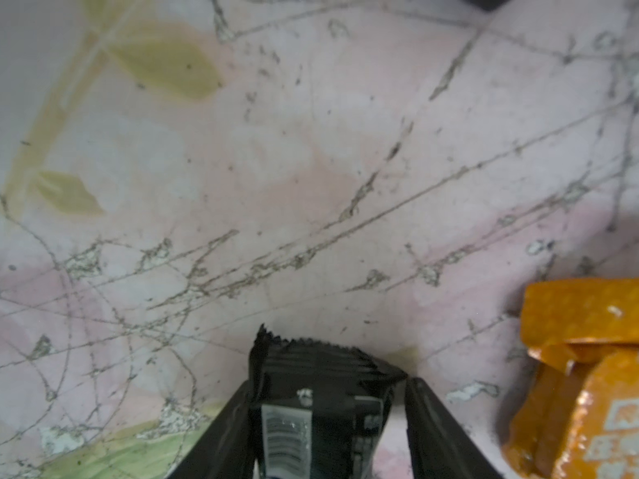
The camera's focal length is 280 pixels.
Poking the orange packet at (621, 339) so it drifts toward the black packet at (302, 419): left or right side, as the camera sees it? Right.
If the arm was aimed at the black packet at (302, 419) but stopped at the orange packet at (621, 339), on which side of its target did it miss, right or left? Right.
If this photo were rotated 180 degrees, which would then sit nearer the top edge, the orange packet at (621, 339) or the black packet at (302, 419)? The black packet.
Using screen coordinates where y increases downward, is the dy needed to move a cursor from the orange packet at (621, 339) to the black packet at (302, 419) negative or positive? Positive.
